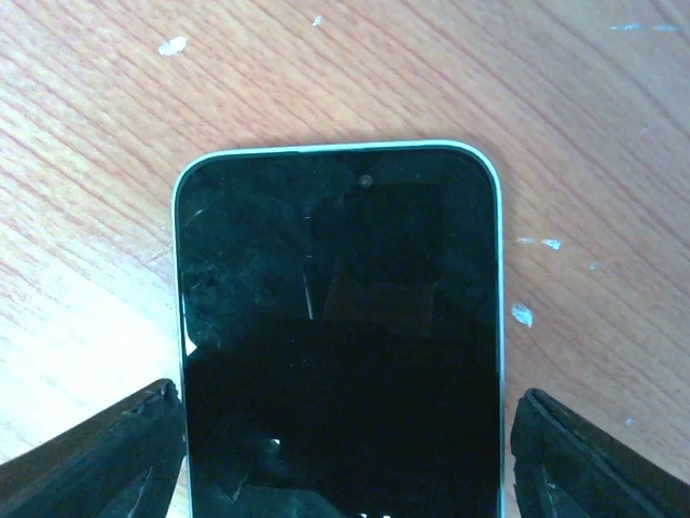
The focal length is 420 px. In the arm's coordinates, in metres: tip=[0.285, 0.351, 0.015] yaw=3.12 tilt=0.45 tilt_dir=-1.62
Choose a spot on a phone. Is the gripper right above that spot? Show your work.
Phone: at (340, 324)
Spot straight below the gripper: (351, 400)
Error right in the image ≈ -0.002 m
Error up in the image ≈ 0.018 m
Image right, in the arm's axes = (cos(yaw), sin(yaw)) = (cos(3.12), sin(3.12)) = (-1.000, 0.022)
Image up, in the arm's axes = (-sin(yaw), cos(yaw)) = (-0.022, -1.000)
Move = error right × image right + error up × image up = -0.002 × (-1.000, 0.022) + 0.018 × (-0.022, -1.000) = (0.002, -0.018) m
New position = tip + move = (0.285, 0.351) + (0.002, -0.018) = (0.287, 0.333) m
Distance to move = √(0.002² + (-0.018)²) = 0.018 m
Lined up (within 0.02 m)? 0.018 < 0.02, so yes
